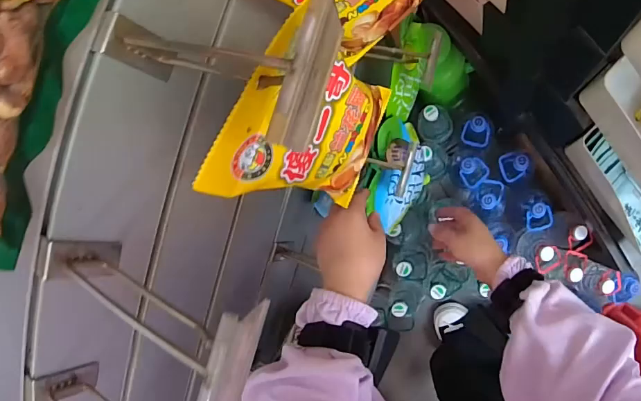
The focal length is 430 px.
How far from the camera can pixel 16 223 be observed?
0.159 metres

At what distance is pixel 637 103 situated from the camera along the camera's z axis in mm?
497

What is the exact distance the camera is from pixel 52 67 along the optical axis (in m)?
0.158

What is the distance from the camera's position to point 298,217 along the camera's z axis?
542 millimetres

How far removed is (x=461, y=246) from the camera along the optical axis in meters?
0.477

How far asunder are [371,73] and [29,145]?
50.7cm

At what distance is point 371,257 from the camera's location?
15.56 inches

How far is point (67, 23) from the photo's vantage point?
6.14 inches

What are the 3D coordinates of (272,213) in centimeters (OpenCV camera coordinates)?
(-5.2, 1.5, 46.5)

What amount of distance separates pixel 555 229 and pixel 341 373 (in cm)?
87.9

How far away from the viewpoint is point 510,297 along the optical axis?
404 millimetres

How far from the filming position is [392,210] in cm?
54.8

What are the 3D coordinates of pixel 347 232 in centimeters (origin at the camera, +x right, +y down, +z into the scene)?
(2.6, 3.1, 40.3)

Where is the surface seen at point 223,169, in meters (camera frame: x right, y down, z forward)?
(-0.051, -0.016, 0.222)
